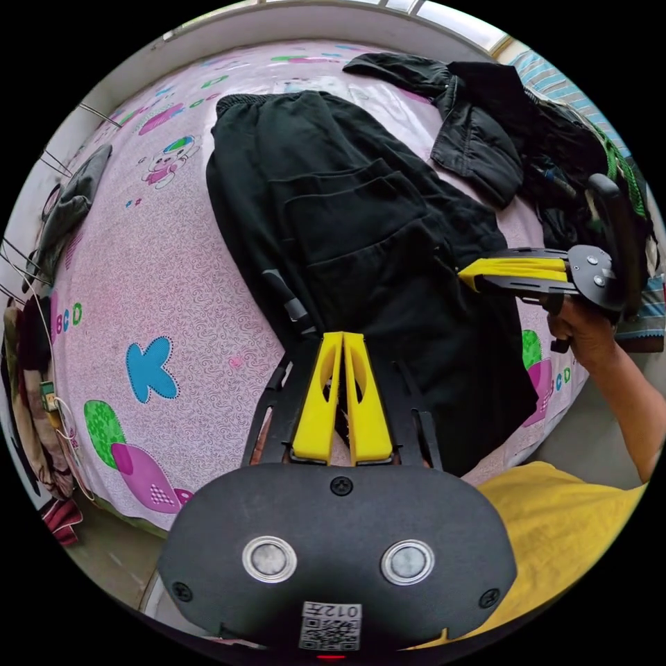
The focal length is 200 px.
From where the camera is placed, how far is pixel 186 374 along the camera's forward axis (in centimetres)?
16.3

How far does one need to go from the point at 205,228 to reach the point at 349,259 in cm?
16.3

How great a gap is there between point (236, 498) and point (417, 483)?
0.054m

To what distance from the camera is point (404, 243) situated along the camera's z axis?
162 mm

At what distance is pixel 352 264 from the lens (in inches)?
6.19

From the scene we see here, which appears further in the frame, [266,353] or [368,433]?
[266,353]

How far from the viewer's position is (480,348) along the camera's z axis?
0.586 ft

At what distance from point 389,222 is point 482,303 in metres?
0.134

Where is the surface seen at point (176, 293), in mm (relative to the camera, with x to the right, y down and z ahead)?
(-166, -47, 161)

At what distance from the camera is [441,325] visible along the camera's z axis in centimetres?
17.3

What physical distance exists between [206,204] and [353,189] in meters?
0.168

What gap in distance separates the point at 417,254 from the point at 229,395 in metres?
0.226

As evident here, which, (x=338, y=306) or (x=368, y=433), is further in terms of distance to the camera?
(x=338, y=306)

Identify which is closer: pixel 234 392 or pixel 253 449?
pixel 253 449

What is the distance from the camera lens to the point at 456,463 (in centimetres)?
18.0

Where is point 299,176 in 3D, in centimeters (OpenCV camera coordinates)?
(-3.4, -15.6, 14.7)

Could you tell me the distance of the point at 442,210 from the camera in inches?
7.39

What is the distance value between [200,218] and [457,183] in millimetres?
355

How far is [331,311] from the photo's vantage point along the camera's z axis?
161 millimetres

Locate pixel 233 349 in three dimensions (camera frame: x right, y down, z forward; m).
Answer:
(-0.097, 0.010, 0.171)

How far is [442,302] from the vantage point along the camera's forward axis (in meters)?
0.173
